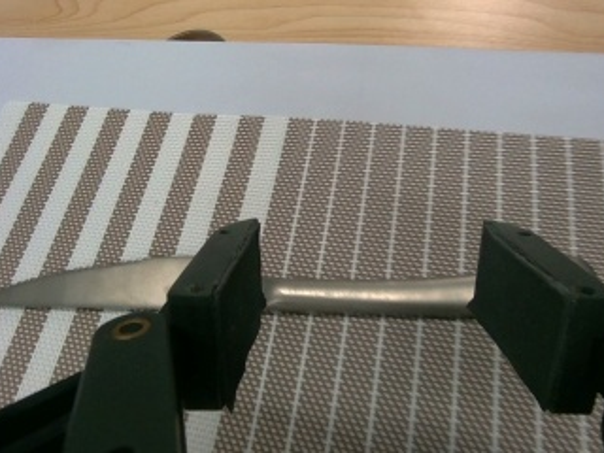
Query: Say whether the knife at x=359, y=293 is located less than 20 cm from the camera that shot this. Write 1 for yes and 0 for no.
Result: 1
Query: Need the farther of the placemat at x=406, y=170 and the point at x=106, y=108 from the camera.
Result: the point at x=106, y=108
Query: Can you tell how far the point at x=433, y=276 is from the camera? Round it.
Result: about 15 cm
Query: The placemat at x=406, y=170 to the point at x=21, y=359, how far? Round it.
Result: about 17 cm
